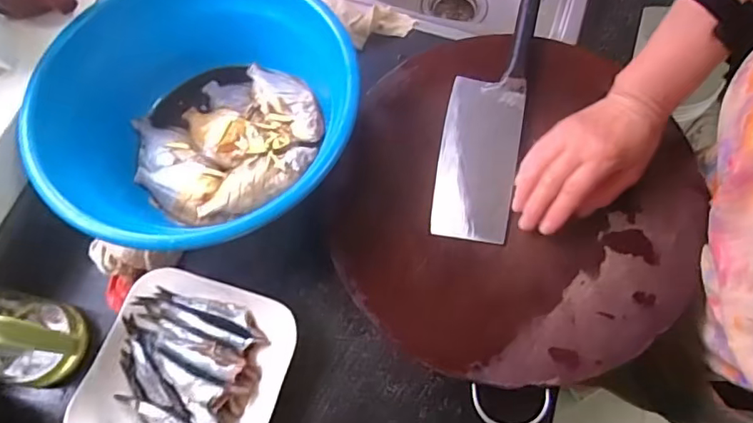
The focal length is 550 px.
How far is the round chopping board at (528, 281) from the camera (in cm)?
53.5
